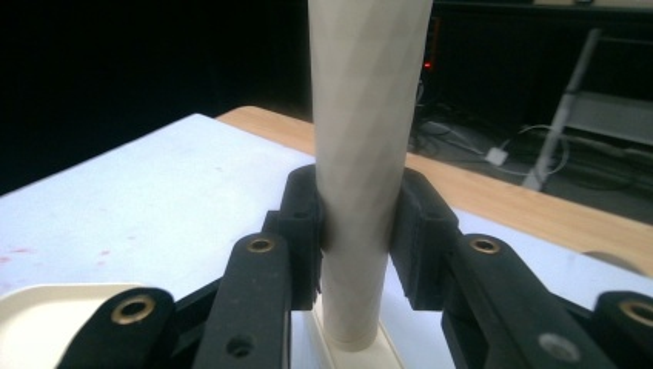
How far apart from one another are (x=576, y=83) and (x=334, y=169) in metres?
1.520

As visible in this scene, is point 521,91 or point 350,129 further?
point 521,91

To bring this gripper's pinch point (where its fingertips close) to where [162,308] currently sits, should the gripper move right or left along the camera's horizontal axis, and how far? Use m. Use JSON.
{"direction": "left", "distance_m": 0.038}

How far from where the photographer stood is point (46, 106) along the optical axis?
83.2cm

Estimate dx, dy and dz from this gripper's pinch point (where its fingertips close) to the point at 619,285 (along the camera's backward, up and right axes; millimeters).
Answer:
(-128, -66, 203)

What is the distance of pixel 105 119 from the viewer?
953 mm

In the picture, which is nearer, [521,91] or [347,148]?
[347,148]

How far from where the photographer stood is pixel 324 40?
64 millimetres

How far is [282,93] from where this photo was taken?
1.502 meters

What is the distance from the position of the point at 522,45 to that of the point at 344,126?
1632 millimetres

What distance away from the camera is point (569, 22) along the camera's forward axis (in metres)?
0.771

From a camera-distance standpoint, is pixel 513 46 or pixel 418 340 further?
pixel 513 46

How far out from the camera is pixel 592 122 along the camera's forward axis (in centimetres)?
129.0

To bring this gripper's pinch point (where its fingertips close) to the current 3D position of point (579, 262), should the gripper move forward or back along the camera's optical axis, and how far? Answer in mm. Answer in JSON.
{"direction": "forward", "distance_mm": 145}

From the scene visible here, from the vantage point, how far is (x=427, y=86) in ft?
6.066

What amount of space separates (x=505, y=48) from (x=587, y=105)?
1.320ft

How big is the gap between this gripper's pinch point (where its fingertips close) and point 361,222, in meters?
0.026

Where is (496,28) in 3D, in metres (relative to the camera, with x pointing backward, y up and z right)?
(-1.450, 0.681, 0.745)

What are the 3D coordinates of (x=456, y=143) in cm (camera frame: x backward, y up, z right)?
(-178.2, 21.6, 69.7)

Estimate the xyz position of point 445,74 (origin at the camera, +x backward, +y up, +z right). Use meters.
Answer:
(-1.800, 0.593, 0.647)

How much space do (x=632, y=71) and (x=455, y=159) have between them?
0.709 m

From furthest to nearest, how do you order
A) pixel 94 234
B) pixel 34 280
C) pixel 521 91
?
pixel 521 91, pixel 94 234, pixel 34 280

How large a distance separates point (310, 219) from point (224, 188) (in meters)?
0.308

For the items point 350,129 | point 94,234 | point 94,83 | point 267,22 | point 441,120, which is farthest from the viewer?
point 441,120

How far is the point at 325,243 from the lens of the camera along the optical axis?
0.096 metres

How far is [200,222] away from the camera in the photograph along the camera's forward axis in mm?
322
